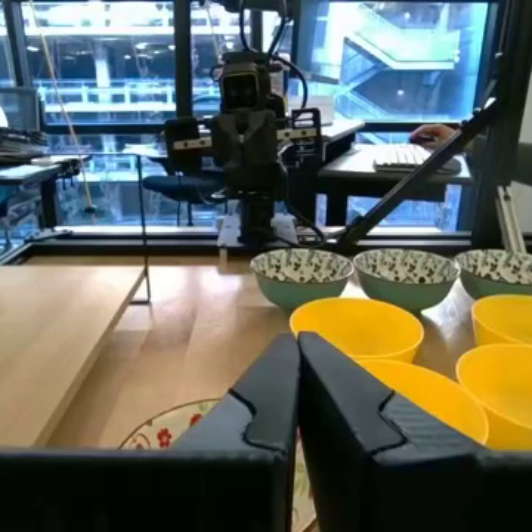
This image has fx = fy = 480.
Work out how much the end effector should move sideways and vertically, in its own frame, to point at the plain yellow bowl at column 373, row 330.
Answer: right: 105 mm; down: 154 mm
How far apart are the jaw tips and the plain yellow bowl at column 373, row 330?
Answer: roughly 365 mm
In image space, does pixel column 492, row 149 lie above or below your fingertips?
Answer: above
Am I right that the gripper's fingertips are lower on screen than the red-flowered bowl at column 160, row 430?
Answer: no
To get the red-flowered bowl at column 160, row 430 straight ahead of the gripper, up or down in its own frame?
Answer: down
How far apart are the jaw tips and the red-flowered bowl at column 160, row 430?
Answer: roughly 245 mm
